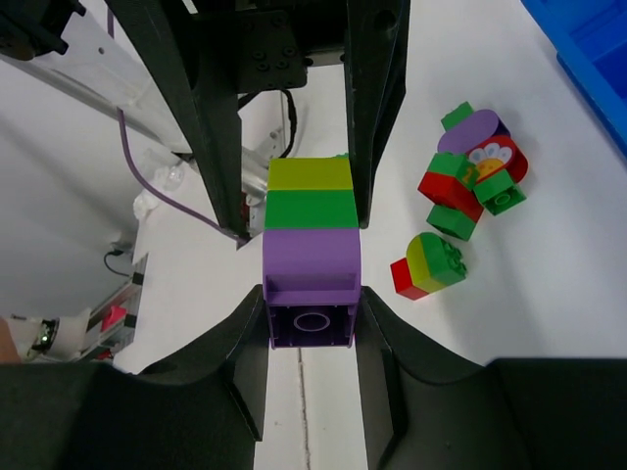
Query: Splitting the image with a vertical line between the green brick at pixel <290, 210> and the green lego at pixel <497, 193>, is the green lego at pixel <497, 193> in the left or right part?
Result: Right.
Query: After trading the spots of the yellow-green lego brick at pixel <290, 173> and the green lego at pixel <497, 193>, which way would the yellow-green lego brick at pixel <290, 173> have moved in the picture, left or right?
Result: Right.
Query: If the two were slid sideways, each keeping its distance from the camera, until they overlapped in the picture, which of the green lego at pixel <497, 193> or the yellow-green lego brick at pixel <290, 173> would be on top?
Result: The yellow-green lego brick.
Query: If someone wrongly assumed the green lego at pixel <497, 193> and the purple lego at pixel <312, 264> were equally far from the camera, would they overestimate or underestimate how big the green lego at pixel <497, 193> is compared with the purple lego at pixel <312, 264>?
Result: Underestimate.
